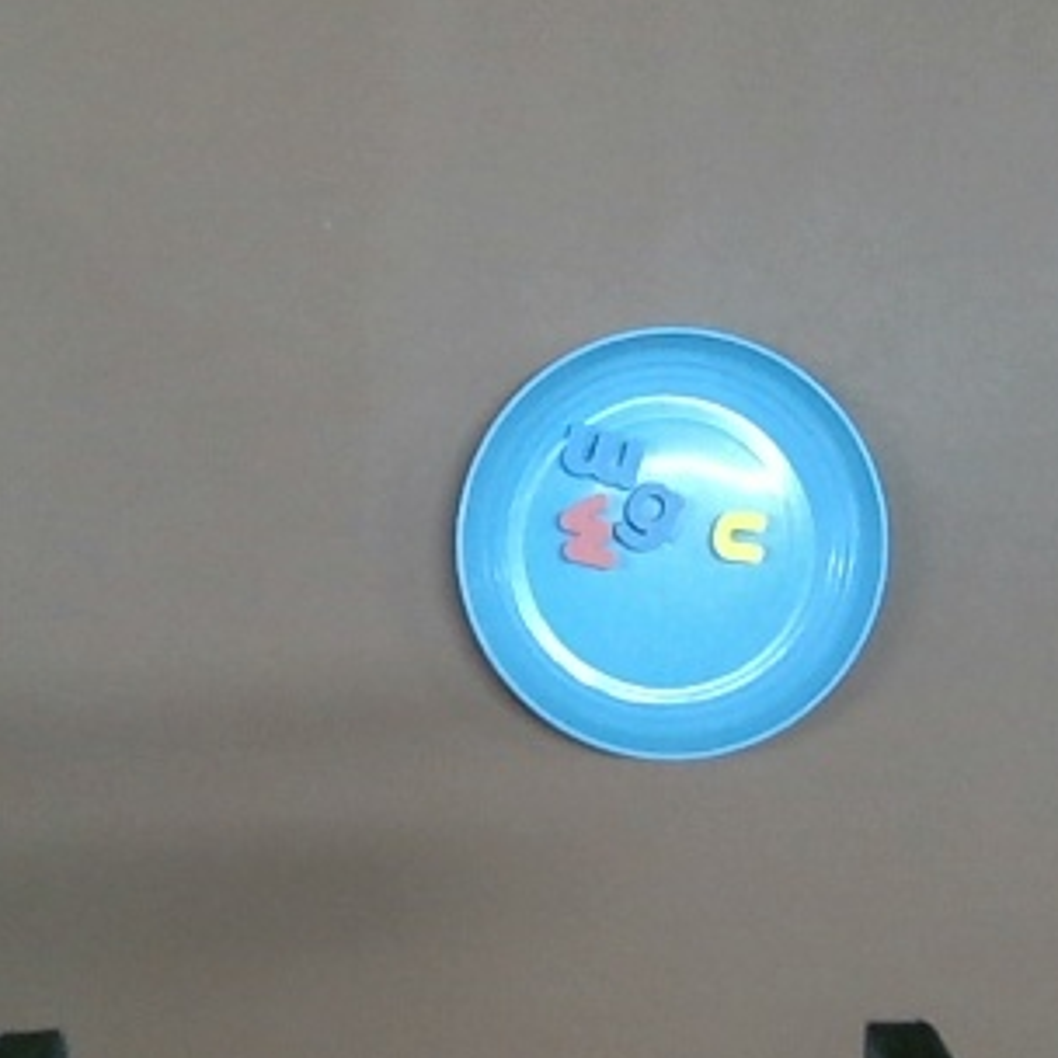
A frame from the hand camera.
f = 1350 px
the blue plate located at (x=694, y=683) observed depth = 633mm
